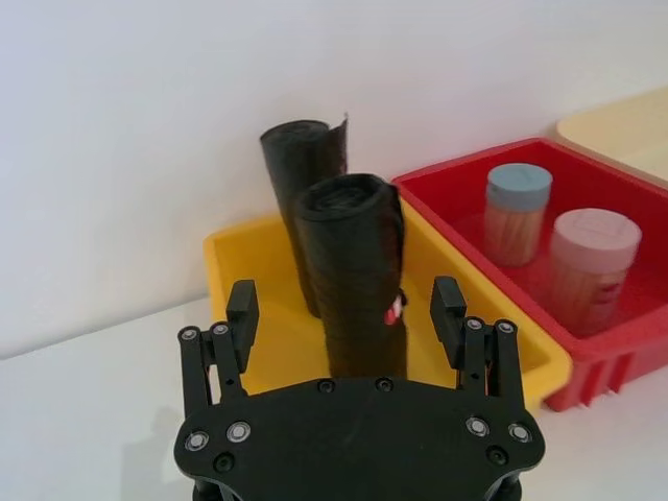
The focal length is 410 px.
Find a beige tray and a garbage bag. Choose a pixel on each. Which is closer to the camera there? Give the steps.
Beige tray: pixel (624, 133), depth ≈ 48.8 cm
Garbage bag: pixel (349, 214), depth ≈ 17.6 cm
Compare the depths: 17.6 < 48.8
Closer to the camera: garbage bag
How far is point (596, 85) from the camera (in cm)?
44.7
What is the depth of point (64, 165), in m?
0.308
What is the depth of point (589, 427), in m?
0.229
